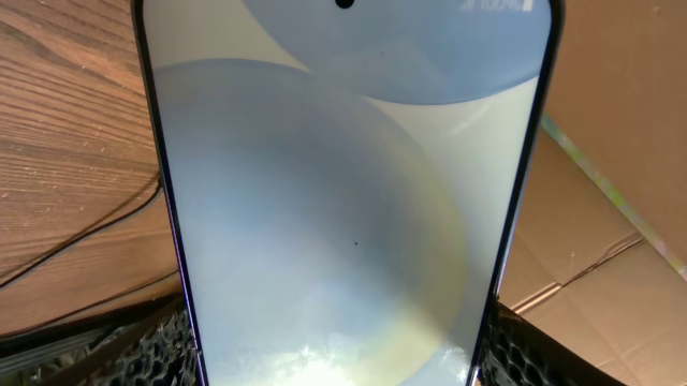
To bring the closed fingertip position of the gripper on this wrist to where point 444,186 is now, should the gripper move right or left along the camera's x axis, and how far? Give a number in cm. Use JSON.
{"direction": "right", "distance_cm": 2.2}

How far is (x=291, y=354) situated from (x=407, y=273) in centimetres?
3.9

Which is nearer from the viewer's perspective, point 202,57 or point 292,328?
point 202,57

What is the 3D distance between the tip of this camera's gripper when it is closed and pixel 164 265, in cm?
43.9

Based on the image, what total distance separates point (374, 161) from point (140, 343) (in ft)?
0.191

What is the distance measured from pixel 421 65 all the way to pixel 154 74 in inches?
2.00

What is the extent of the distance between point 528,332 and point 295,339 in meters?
0.055

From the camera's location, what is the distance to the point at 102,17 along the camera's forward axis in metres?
0.165

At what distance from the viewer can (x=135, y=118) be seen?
22.7cm

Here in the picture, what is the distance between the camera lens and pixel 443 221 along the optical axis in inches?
3.04

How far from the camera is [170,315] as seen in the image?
7.8 cm

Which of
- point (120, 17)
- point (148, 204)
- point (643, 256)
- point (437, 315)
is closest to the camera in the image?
point (437, 315)

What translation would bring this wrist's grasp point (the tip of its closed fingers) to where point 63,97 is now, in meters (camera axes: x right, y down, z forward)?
(-0.151, -0.086, 0.091)

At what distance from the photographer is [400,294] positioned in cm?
8.5

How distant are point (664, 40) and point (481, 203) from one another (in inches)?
19.38

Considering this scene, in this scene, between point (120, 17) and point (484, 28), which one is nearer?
point (484, 28)

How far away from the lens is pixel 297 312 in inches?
3.45

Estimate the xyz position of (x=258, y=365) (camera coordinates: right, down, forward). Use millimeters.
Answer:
(-23, 47, 94)

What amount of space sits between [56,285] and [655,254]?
109.4 cm

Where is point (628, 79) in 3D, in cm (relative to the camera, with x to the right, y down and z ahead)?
(40.2, -16.1, 48.8)

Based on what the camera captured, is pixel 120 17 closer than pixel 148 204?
Yes

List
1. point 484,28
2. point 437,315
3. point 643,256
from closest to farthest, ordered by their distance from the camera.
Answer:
point 484,28, point 437,315, point 643,256

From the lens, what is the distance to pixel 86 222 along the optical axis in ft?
0.941

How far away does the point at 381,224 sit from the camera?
7.8cm

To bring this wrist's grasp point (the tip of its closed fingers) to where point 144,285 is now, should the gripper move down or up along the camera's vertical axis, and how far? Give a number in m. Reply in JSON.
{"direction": "down", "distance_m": 0.092}

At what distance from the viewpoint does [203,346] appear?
0.092 m

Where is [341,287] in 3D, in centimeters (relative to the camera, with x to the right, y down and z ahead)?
(-0.1, 2.3, 8.5)
